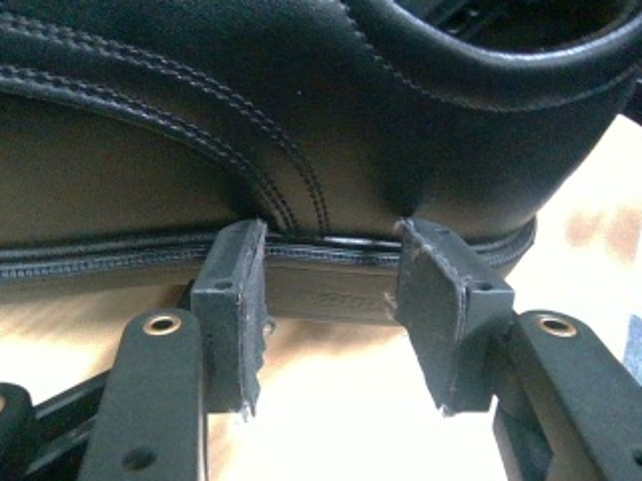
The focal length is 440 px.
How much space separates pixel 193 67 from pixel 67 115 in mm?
24

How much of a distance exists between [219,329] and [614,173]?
0.316 meters

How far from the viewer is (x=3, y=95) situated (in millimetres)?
70

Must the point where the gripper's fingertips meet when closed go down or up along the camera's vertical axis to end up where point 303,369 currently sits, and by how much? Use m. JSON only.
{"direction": "down", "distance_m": 0.039}

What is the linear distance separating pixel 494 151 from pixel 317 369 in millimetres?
96

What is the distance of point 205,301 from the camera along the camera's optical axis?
71mm

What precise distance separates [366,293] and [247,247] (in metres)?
0.046

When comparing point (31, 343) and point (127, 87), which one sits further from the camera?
point (31, 343)

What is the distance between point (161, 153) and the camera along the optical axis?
0.278 ft

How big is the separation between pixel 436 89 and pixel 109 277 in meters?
0.082

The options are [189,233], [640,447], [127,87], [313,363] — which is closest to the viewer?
[640,447]

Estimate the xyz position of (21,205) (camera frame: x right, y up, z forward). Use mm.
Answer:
(-72, 8, 99)

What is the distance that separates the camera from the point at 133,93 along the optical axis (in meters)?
0.075

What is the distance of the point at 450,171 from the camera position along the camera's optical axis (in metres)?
0.097

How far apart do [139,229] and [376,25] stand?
66 millimetres

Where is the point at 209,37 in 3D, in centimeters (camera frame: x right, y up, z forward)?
(-1.9, 3.5, 7.3)

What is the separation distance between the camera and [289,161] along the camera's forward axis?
0.295 ft

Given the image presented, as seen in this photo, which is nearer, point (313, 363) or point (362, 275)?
point (362, 275)

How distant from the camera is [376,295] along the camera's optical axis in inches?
4.82

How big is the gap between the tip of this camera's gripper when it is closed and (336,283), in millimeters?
5

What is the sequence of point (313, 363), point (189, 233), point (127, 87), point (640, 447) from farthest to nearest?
point (313, 363), point (189, 233), point (127, 87), point (640, 447)

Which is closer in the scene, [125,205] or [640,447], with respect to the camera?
[640,447]

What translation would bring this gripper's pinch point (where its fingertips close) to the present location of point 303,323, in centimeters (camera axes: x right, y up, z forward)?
(-0.9, -2.5, 5.5)

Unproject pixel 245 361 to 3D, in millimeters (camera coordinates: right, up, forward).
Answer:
(-13, -21, 76)

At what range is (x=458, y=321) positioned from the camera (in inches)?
2.92

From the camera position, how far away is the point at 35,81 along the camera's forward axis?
0.069 metres

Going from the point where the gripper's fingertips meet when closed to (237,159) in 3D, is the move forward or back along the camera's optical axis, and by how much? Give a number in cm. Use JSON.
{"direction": "back", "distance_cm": 2.6}
